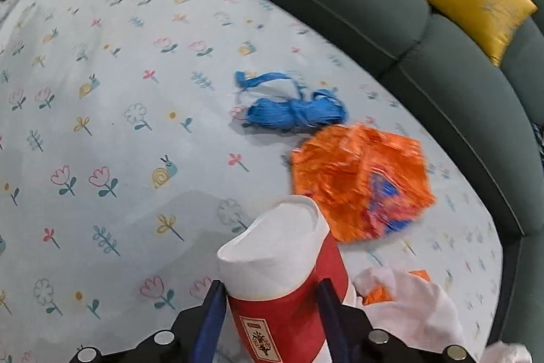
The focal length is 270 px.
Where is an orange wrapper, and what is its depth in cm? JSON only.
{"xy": [365, 176], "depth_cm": 17.8}
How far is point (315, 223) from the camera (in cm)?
11.5
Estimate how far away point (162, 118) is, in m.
0.170
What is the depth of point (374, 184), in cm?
19.6
